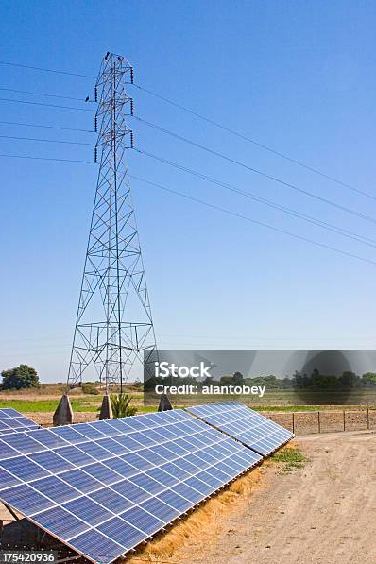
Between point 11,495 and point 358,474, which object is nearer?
point 11,495

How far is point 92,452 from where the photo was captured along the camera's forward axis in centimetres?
1950

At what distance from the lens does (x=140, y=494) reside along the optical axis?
724 inches

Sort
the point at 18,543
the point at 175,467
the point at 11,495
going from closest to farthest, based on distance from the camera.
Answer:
the point at 11,495 → the point at 18,543 → the point at 175,467

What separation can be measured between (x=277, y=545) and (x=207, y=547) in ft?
6.73

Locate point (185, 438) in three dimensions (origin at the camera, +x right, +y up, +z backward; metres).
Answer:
(-0.10, -6.91, -27.00)

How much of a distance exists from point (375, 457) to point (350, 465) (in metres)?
3.43

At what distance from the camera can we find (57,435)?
1945 cm

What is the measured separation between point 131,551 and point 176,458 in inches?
330

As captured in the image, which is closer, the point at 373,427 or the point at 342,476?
the point at 342,476

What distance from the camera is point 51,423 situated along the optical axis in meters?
53.8

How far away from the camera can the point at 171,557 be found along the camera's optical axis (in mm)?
16549

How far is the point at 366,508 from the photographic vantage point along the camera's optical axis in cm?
2294

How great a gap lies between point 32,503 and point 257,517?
980cm

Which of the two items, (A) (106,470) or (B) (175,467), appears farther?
(B) (175,467)

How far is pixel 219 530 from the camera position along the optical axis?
1980cm

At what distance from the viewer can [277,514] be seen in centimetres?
2202

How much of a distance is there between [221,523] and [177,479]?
2100 millimetres

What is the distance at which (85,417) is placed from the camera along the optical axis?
61.7 meters

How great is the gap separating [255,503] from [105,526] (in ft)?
32.4

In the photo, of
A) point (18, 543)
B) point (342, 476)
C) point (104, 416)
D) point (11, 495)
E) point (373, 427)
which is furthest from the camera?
point (373, 427)

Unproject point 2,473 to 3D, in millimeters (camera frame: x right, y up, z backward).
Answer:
(-4571, -4728, -15119)

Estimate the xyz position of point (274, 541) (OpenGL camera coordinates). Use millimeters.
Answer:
(2594, -7803, -18424)
